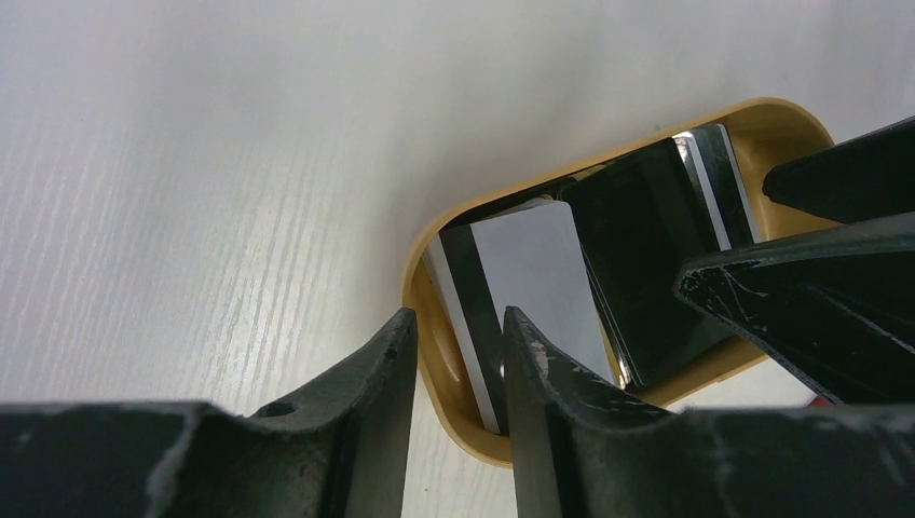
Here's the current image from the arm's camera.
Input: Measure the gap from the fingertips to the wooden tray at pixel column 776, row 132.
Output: 15.9 cm
